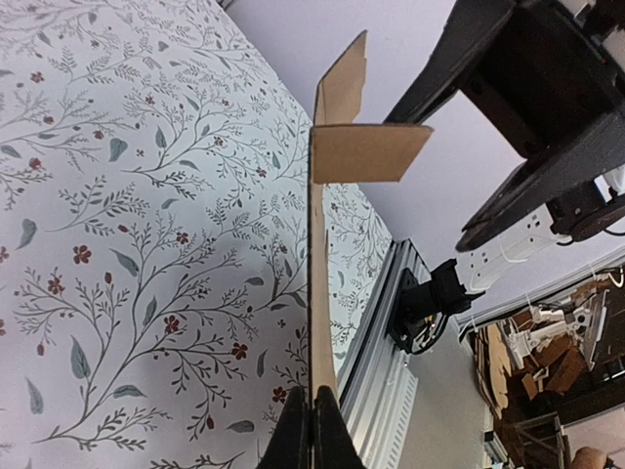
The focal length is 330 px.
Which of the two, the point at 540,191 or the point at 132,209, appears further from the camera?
the point at 132,209

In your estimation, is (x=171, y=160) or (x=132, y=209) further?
(x=171, y=160)

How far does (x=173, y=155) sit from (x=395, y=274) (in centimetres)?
46.0

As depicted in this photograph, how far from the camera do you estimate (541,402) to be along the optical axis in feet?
11.163

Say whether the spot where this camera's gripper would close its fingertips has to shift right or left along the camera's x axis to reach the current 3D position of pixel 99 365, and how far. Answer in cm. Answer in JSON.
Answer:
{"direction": "left", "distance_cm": 15.5}

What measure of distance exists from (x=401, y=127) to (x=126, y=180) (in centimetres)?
27.9

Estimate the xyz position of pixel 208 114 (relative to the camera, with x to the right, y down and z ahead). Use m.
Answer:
(-0.139, -0.157, 0.426)

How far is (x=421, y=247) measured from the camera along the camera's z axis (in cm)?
77.7

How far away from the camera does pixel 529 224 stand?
0.372m

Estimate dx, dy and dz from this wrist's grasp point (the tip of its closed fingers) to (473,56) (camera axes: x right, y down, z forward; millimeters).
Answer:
(56, -112, 2)

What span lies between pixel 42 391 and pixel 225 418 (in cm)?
15.4

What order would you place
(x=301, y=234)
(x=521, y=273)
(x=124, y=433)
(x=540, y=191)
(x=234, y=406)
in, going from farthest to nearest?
(x=521, y=273)
(x=301, y=234)
(x=234, y=406)
(x=124, y=433)
(x=540, y=191)

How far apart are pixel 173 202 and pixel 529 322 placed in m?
1.430

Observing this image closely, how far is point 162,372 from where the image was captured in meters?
0.233

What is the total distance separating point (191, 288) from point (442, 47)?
27.8cm

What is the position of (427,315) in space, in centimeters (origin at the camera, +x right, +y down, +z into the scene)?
(21.0, 15.3, 55.5)

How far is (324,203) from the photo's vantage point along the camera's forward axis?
1.802ft

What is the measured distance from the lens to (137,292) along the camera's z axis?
0.250 meters

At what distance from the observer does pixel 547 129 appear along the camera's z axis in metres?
0.113

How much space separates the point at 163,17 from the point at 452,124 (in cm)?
58.7

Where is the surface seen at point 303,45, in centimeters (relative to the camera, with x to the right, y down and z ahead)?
(-1.4, -40.9, 66.6)

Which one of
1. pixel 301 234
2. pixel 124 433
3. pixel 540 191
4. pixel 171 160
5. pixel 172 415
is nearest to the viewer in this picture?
pixel 540 191

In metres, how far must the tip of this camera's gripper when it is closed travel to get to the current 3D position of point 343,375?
0.335

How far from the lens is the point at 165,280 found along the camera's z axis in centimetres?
27.6

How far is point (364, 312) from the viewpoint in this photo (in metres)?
0.497

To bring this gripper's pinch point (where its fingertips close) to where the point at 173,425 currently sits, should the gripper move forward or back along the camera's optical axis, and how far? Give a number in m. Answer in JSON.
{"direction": "forward", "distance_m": 0.124}

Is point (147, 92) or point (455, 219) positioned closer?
point (147, 92)
